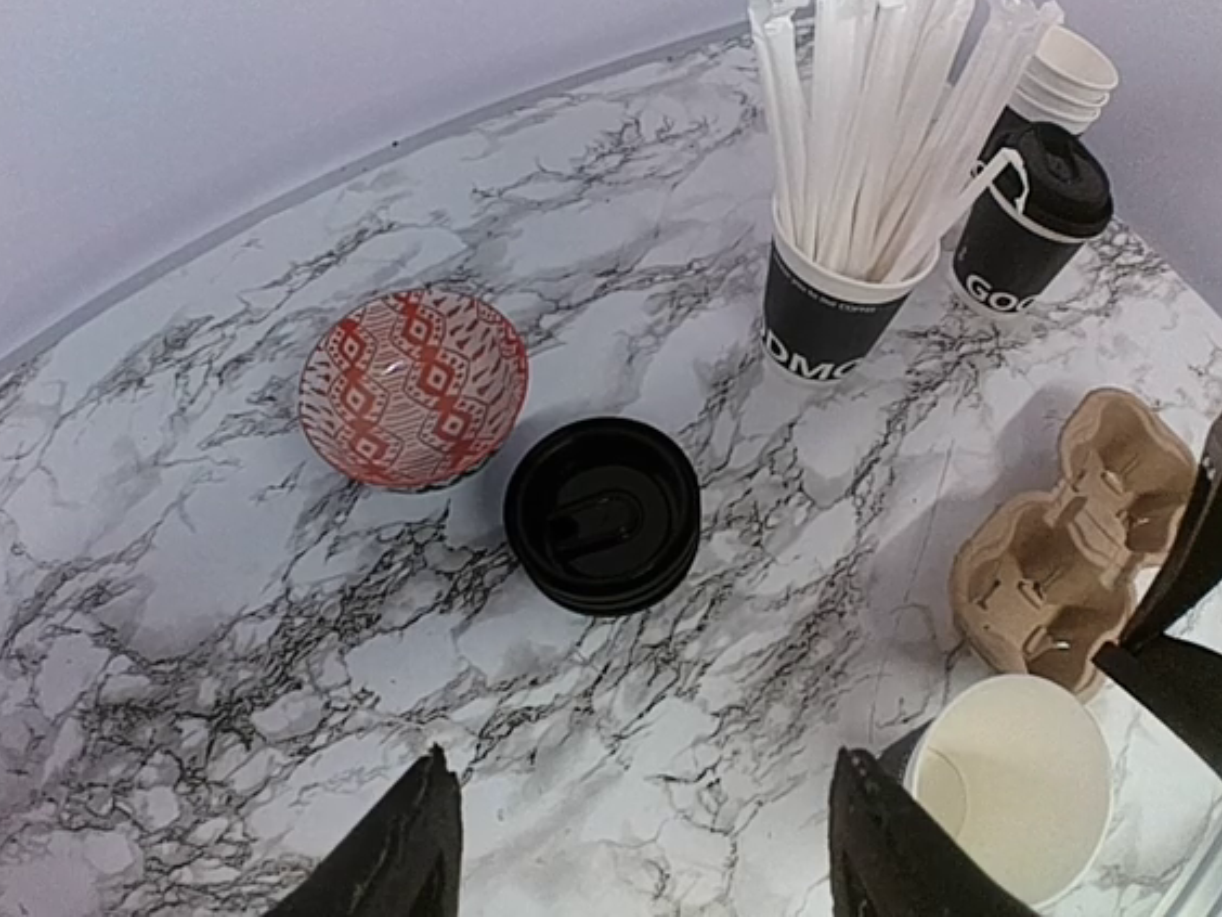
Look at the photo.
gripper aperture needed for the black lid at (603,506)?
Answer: 8.8cm.
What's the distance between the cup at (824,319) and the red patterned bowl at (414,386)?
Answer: 22.5cm.
